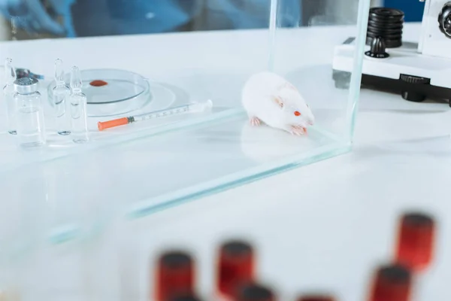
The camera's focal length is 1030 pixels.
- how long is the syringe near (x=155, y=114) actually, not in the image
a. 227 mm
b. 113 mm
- b.
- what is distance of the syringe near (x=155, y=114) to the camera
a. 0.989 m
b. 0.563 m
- a.
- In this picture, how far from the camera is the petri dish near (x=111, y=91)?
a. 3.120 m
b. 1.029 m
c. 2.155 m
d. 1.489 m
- b.
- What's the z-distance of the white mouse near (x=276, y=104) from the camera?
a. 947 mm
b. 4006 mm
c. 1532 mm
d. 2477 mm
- a.
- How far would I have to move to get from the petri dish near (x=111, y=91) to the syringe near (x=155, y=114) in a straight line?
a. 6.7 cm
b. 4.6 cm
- a.
